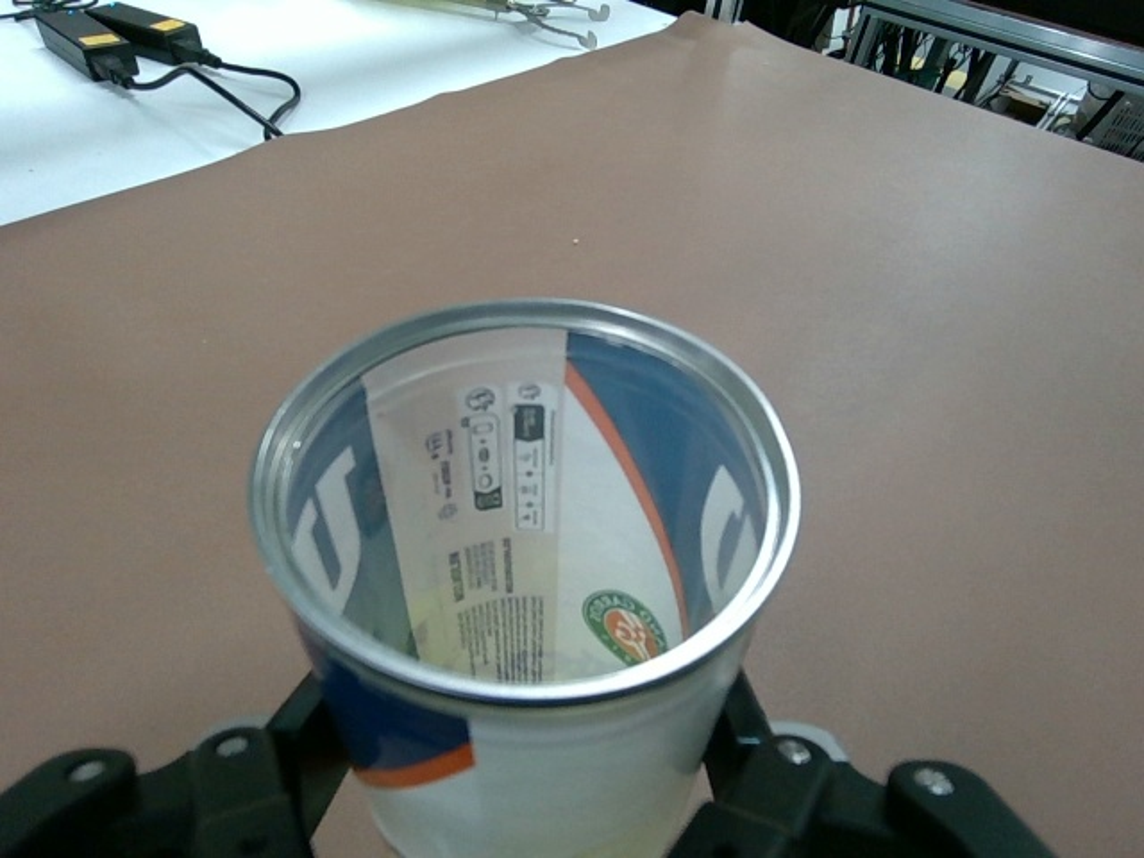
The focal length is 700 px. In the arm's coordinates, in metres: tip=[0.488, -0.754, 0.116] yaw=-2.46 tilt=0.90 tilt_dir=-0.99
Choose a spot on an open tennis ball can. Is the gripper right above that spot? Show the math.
Open tennis ball can: at (529, 538)
Going straight down, the gripper lands at: (510, 844)
Gap right in the picture ≈ -0.004 m
Gap up in the picture ≈ 0.022 m
Picture right, in the arm's axes = (cos(yaw), sin(yaw)) = (cos(-2.46), sin(-2.46)) = (-0.777, -0.630)
Picture up, in the arm's axes = (-sin(yaw), cos(yaw)) = (0.630, -0.777)
Move = gap right · picture right + gap up · picture up = -0.004 · (-0.777, -0.630) + 0.022 · (0.630, -0.777) = (0.017, -0.015) m
New position = tip + move = (0.488, -0.754) + (0.017, -0.015) = (0.505, -0.769) m
Length of the move = √(0.017² + (-0.015)²) = 0.023 m
Lined up (within 0.02 m)? 0.023 ≥ 0.02, so no
